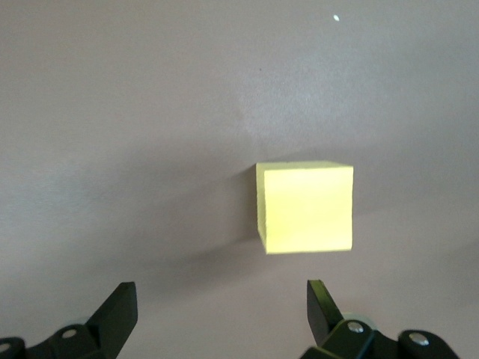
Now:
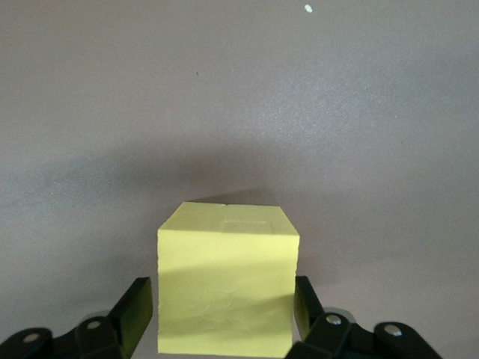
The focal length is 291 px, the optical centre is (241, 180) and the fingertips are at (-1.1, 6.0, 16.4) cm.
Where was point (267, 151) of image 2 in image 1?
[313, 122]
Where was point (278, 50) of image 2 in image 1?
[316, 49]
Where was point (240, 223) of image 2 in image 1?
[309, 167]
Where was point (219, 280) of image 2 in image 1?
[304, 201]
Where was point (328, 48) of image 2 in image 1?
[352, 45]
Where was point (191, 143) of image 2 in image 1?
[257, 122]
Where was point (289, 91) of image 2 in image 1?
[326, 78]
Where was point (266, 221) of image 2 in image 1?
[326, 163]
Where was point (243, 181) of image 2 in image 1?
[297, 145]
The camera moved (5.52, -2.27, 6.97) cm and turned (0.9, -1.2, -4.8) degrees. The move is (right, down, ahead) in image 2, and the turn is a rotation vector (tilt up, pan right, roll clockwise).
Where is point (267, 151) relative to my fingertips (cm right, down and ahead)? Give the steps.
In image 1: (313, 122)
Lens distortion: small
With the camera's turn undone = (313, 122) rotated by (-0.9, 1.2, 4.8) degrees = (324, 133)
Shift in x = 324 − 267 = 57 px
Pixels from centre = 324 − 241 = 83 px
Depth = (focal length × move right − pixels from centre × move ahead) ÷ shift = (291 × 5.52 − 83 × 6.97) ÷ 57 = (1606.32 − 578.51) ÷ 57 = 1027.81 ÷ 57 = 18.0 cm
Right of the camera = (x − centre x) × depth ÷ focal length = (267 − 241) × 18.0 ÷ 291 = 1.6 cm
Down from the camera = (y − centre y) × depth ÷ focal length = (151 − 180) × 18.0 ÷ 291 = -1.8 cm
Offset = (right, down, depth) − fingertips = (1.6, -1.8, 18.0) − (-1.1, 6.0, 16.4) = (2.7, -7.8, 1.6) cm
Between the fingers? no
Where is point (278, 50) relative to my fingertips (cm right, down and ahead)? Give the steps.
In image 1: (316, 49)
Lens distortion: small
With the camera's turn undone = (316, 49) rotated by (-0.9, 1.2, 4.8) degrees = (333, 61)
Shift in x = 333 − 278 = 55 px
Pixels from centre = 333 − 241 = 92 px
Depth = (focal length × move right − pixels from centre × move ahead) ÷ shift = (291 × 5.52 − 92 × 6.97) ÷ 55 = (1606.32 − 641.24) ÷ 55 = 965.08 ÷ 55 = 17.5 cm
Right of the camera = (x − centre x) × depth ÷ focal length = (278 − 241) × 17.5 ÷ 291 = 2.2 cm
Down from the camera = (y − centre y) × depth ÷ focal length = (50 − 180) × 17.5 ÷ 291 = -7.8 cm
Offset = (right, down, depth) − fingertips = (2.2, -7.8, 17.5) − (-1.1, 6.0, 16.4) = (3.3, -13.8, 1.1) cm
Between the fingers? no
